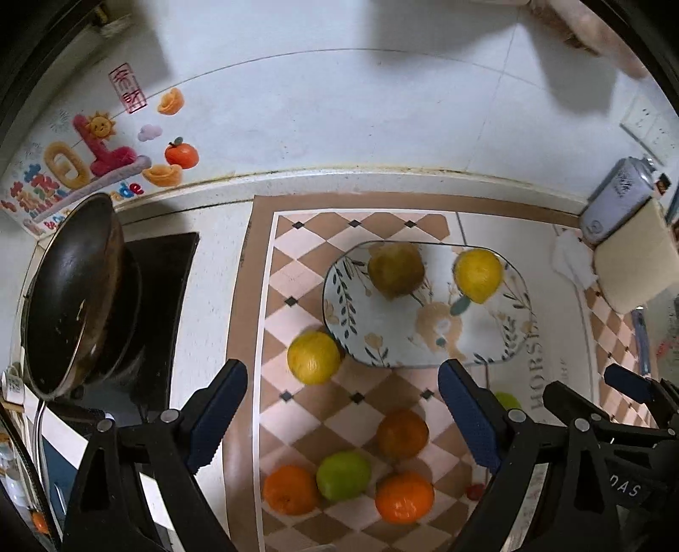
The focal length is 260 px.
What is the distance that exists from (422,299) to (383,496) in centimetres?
24.0

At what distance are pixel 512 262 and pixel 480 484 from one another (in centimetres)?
32.4

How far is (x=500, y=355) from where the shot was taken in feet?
0.884

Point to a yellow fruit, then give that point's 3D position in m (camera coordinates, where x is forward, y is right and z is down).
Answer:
(313, 358), at (0.254, -0.028, 0.070)

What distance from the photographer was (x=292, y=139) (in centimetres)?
31.6

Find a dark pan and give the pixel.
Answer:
(72, 293)

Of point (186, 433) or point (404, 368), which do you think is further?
point (404, 368)

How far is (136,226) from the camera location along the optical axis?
40.9 centimetres

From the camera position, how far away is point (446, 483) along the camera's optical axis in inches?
9.19

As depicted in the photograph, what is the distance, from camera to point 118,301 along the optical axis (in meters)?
0.237

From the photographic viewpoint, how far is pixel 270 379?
29.5 cm

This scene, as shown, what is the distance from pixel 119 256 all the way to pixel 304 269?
0.254 meters

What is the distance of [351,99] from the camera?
10.15 inches

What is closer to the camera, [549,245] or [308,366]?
[308,366]

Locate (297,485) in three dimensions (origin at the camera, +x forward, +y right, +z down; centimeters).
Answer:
(21.0, -4.5, 20.3)

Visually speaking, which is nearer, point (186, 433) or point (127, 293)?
point (186, 433)

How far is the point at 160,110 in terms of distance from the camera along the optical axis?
225 millimetres

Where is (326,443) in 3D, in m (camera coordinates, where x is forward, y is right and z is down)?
(0.263, -0.017, 0.180)

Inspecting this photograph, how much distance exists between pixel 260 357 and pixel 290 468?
141 mm
